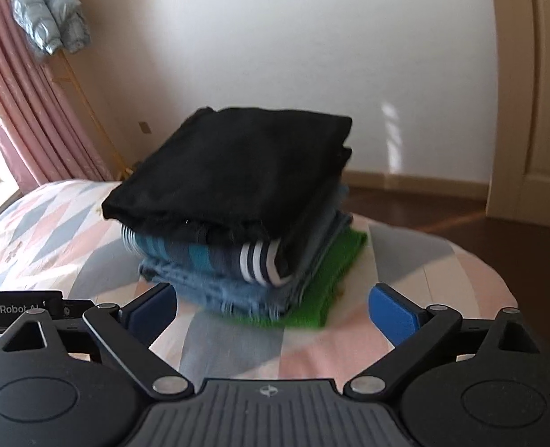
Operator: The surface at (5,106) — depth (inches)?
Robot: 48.0
Operator: Pick the nearer of the surface at (398,120) and the surface at (548,181).
Robot: surface at (548,181)
Operator: How much is the distance from the surface at (398,120) to the surface at (251,12) (inches)?
Robot: 28.3
Operator: How far is the surface at (402,174) from me, looking through this camera (inches)?
Robot: 52.5
Operator: Looking at this photo, is the surface at (251,12) or the surface at (250,260) farther from where the picture was taken?
Robot: surface at (251,12)
Operator: the camera and the surface at (436,183) less than 30 inches apart? Write 1 for yes and 0 for no.
Robot: 0
